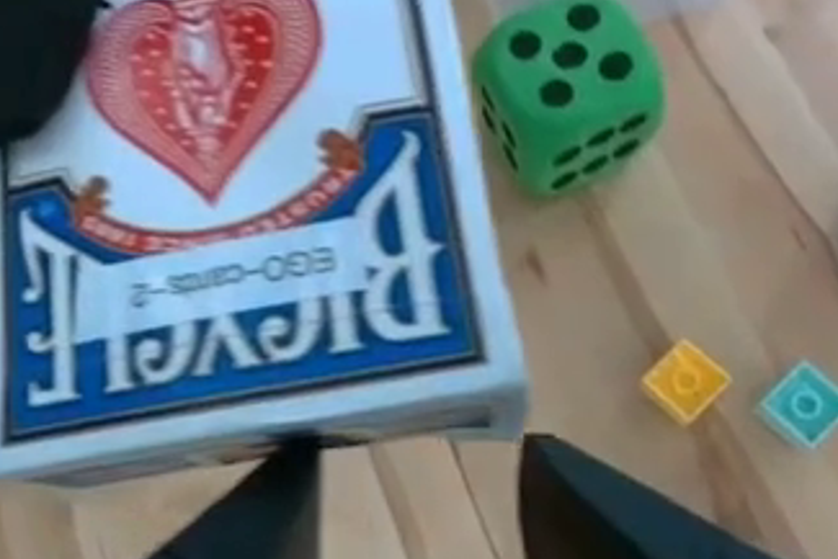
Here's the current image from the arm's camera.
<question>How wide is the teal block at pixel column 808, row 405, for grasping purposes in centimeters? No need to be exact. Digits only.</question>
<answer>3</answer>
<question>How wide is the small yellow block at pixel column 682, row 382 where the fingers would close on it in centimeters? No need to be exact. Digits only.</question>
<answer>3</answer>
<question>Quick one: depth of the teal block at pixel column 808, row 405 in centimeters? No need to be exact. Digits only.</question>
<answer>42</answer>
<question>How much distance separates the camera from the small yellow block at pixel column 682, row 382 in centimeters? No need to be exact. Digits only.</question>
<answer>43</answer>
